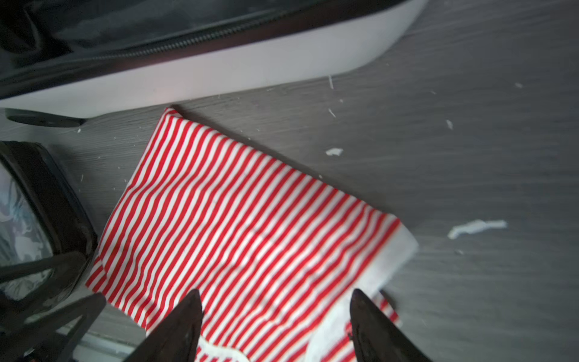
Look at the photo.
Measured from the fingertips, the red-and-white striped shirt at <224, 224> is 10.9 centimeters away.
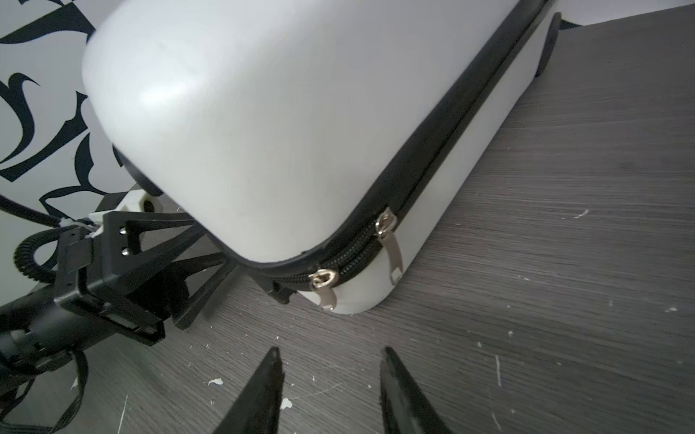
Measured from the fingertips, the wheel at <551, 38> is 35.0 centimeters away.
